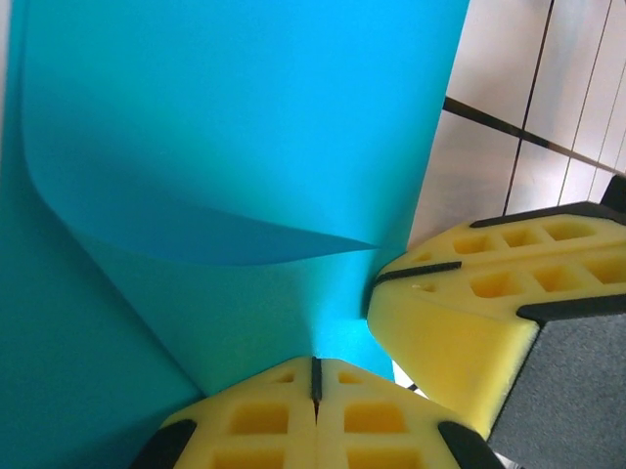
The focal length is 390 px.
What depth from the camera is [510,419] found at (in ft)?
0.274

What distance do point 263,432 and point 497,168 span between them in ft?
0.438

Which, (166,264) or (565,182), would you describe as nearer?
(166,264)

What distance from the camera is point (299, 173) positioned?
7.9 centimetres

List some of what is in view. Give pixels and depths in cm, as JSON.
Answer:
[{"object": "paper", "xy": [245, 195], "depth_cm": 7.1}]

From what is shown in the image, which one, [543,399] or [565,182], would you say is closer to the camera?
[543,399]

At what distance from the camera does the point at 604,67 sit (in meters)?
0.248

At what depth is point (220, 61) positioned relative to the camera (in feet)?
0.198

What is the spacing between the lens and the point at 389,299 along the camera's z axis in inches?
3.84

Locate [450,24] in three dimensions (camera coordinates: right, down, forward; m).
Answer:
(0.038, -0.057, 0.103)

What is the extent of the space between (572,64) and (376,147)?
0.168 m

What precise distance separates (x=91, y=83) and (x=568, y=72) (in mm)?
224

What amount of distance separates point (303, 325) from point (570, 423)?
0.199 feet

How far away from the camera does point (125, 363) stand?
6.1cm

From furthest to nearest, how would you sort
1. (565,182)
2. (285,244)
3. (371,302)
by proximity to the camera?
(565,182), (371,302), (285,244)

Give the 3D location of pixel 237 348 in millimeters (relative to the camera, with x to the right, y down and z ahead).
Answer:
(-15, 22, 77)

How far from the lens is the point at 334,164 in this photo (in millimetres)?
86

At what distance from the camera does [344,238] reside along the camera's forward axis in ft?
0.309
